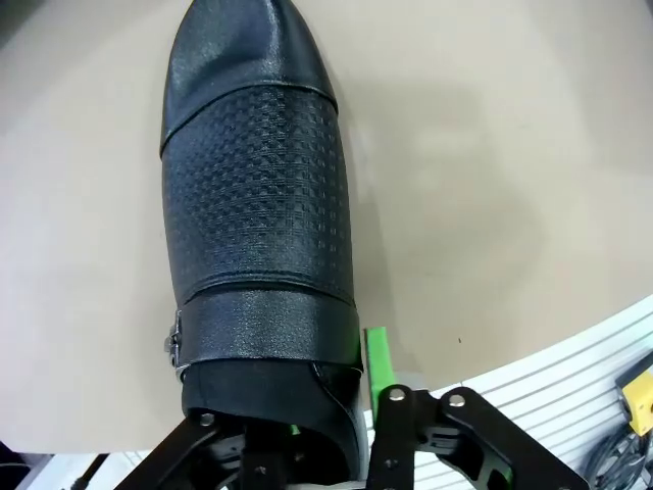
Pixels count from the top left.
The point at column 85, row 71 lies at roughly 168 millimetres from the camera.
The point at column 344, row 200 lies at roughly 138 millimetres from the camera.
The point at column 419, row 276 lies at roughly 189 millimetres from the camera.
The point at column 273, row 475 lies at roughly 79 millimetres from the camera.
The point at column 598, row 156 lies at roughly 161 millimetres from the camera.
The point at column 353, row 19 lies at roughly 153 millimetres from the camera.
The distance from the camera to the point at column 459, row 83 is 159 millimetres.
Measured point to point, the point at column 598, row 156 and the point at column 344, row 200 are 147 millimetres apart.
